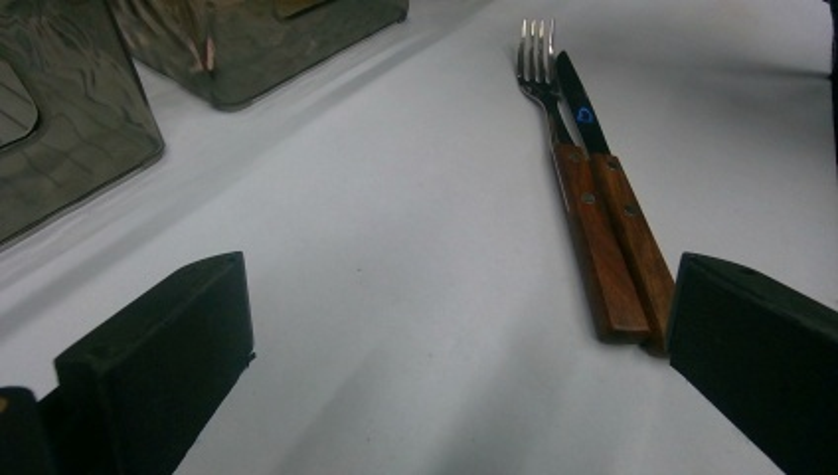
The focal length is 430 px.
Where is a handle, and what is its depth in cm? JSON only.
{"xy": [621, 323], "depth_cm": 14.1}
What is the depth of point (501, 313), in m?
0.15
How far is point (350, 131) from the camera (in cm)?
20.3
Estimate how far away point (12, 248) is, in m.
0.14
